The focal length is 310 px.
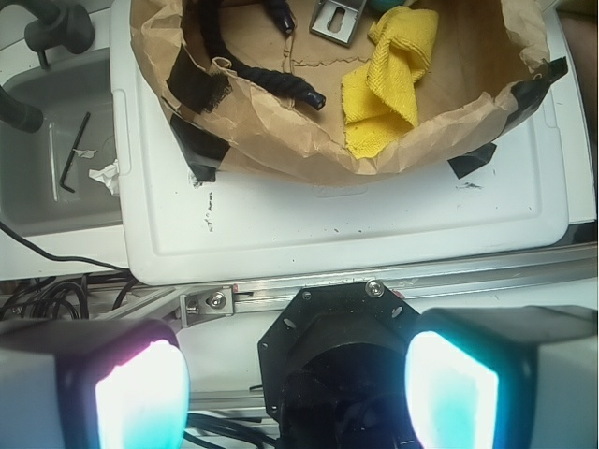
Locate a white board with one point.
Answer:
(374, 215)

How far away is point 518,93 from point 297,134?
12.0 centimetres

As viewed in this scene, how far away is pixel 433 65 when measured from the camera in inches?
11.06

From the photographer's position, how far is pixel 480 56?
0.817 feet

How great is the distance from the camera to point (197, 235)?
1.053ft

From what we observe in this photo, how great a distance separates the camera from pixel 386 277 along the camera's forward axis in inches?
12.02

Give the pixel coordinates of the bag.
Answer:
(281, 139)

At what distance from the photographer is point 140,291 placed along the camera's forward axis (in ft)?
1.157

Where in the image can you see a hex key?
(73, 153)

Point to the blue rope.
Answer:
(254, 71)

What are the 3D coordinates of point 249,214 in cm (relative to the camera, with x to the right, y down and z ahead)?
(-3.5, -1.5, 31.4)

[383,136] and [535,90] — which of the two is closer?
[535,90]

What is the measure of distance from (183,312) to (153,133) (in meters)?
0.191

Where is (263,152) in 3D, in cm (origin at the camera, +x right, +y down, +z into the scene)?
(-1.2, -4.4, 17.5)

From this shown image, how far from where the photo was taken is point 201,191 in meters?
0.319

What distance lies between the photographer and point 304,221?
30.9 centimetres

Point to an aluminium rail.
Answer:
(469, 270)

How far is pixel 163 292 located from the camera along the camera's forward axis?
0.324m

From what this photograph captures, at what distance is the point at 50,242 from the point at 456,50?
1.634 feet

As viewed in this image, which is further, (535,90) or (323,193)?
(323,193)

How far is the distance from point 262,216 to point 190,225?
0.077 m
